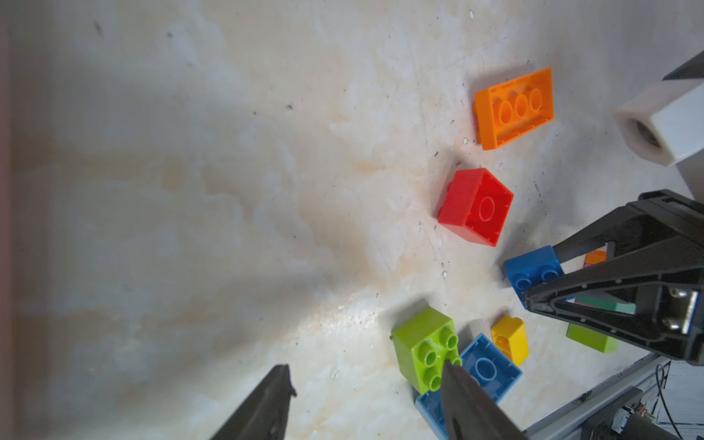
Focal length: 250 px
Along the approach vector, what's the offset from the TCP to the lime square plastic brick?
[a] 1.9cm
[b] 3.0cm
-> [b]
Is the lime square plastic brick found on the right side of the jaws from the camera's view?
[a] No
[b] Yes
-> [b]
